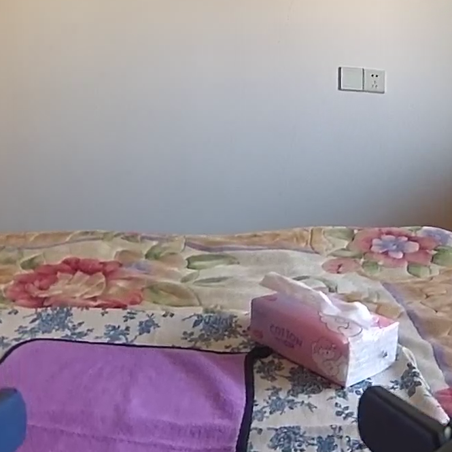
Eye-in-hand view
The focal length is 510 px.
Prompt: Say how far the pink tissue pack at column 340, row 341 is from the purple towel at column 125, row 427. [cm] No need to be exact.
Response: 23 centimetres.

Prompt: How far is the pink tissue pack at column 340, row 341 from where the picture was taken in cm? No need to be exact.
Response: 50 centimetres.

Prompt: Determine the length of the pink tissue pack at column 340, row 341. [cm] No need to be exact.
Response: 18 centimetres.

